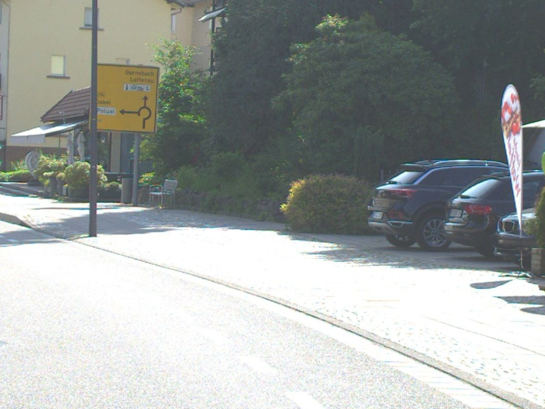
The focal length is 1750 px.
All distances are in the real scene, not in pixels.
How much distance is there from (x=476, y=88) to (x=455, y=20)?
9.77 ft

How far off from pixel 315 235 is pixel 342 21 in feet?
31.4

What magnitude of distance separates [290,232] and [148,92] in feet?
60.4

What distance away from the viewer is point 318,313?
669 inches

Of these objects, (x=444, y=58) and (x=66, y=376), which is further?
(x=444, y=58)

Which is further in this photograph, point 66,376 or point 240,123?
point 240,123

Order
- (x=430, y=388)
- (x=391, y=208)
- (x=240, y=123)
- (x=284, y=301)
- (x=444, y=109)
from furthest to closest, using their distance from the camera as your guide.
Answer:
(x=240, y=123) > (x=444, y=109) > (x=391, y=208) > (x=284, y=301) > (x=430, y=388)

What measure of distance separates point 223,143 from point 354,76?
11841 millimetres

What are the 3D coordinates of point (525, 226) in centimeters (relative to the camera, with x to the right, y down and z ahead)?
(363, 31, 2537)

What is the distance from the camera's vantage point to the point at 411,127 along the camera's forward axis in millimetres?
40146

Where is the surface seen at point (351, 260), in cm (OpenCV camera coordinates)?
(121, 85, 2699)

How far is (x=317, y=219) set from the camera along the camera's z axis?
35.1 metres

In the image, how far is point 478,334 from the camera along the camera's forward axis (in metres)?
15.0

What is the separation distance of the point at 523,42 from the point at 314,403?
31662 mm

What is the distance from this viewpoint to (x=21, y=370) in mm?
12137

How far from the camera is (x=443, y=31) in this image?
138 ft

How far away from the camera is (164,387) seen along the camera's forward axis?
37.6ft

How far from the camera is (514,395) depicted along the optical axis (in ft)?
36.3

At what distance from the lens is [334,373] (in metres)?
12.1

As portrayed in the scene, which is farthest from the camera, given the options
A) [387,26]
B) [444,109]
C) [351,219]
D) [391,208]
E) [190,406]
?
[387,26]

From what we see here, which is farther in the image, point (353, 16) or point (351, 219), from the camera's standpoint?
point (353, 16)

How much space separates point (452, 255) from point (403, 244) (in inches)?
122

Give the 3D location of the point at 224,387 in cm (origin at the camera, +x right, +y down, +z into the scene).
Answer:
(-32, 119, 1153)
